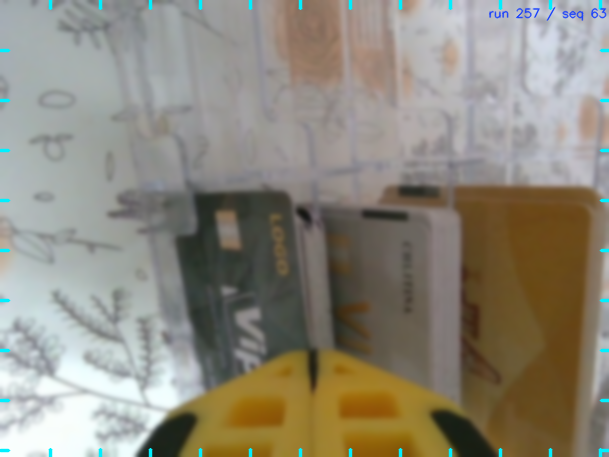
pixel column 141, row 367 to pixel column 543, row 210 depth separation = 4 centimetres
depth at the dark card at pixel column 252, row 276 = 10 centimetres
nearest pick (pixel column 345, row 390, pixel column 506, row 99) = pixel column 345, row 390
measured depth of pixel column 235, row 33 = 13 centimetres
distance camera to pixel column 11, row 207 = 10 centimetres
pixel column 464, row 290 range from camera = 10 centimetres
